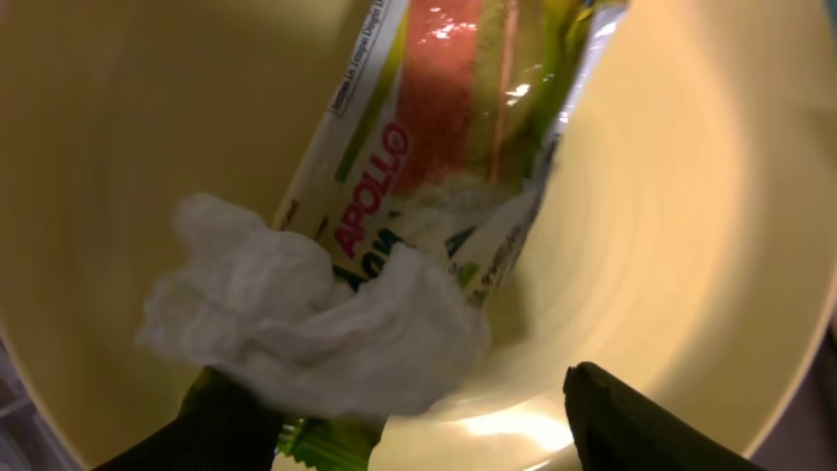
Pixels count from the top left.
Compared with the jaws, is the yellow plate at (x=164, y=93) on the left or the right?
left
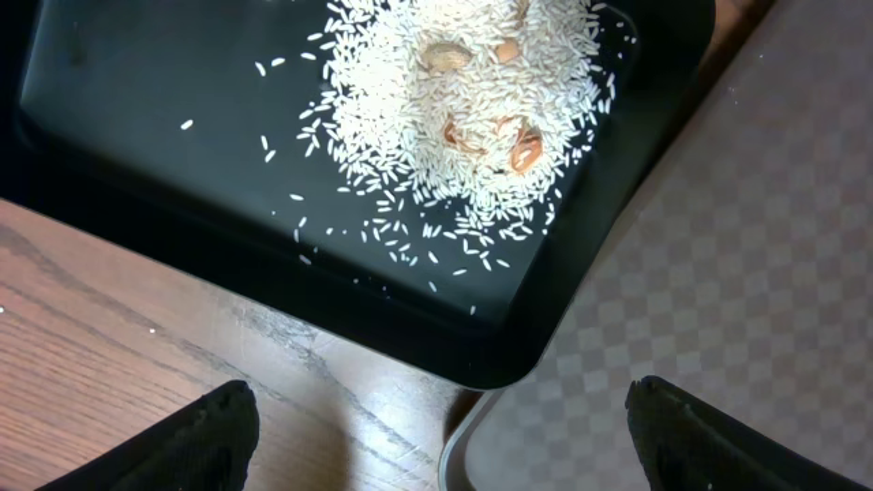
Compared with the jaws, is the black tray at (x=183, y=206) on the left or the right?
left
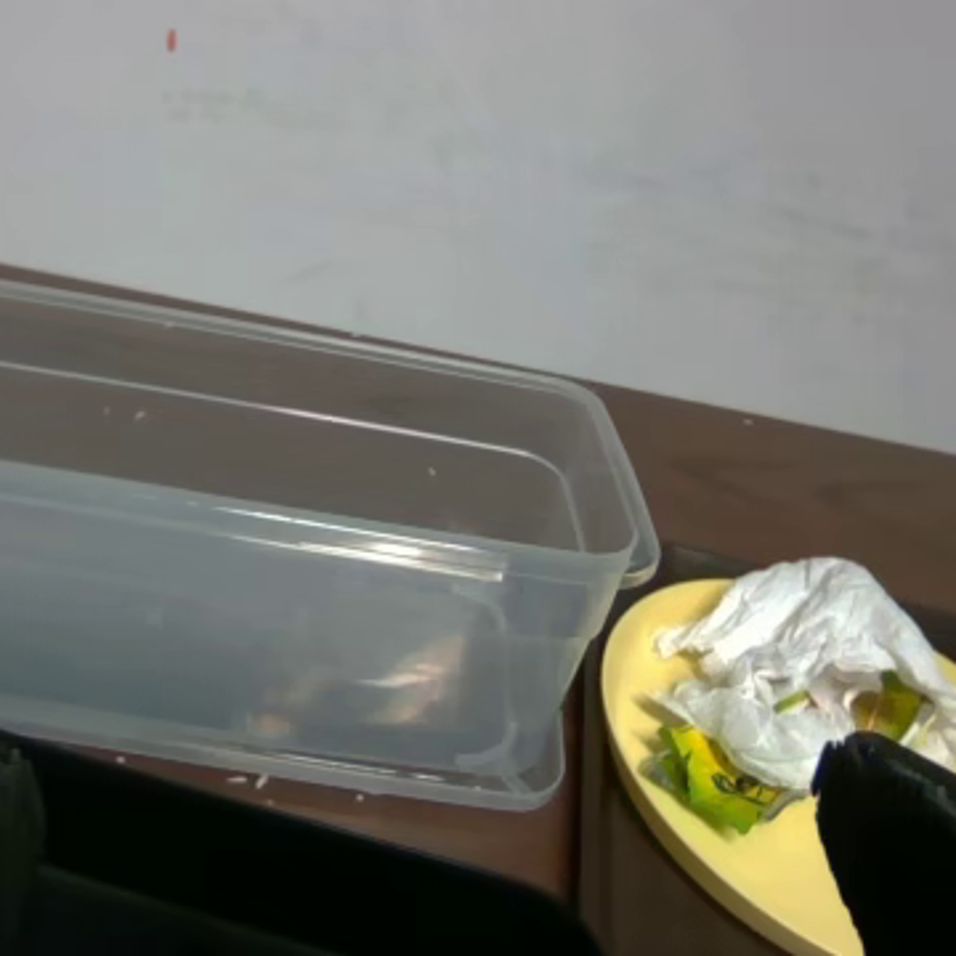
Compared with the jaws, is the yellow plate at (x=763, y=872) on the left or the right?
right
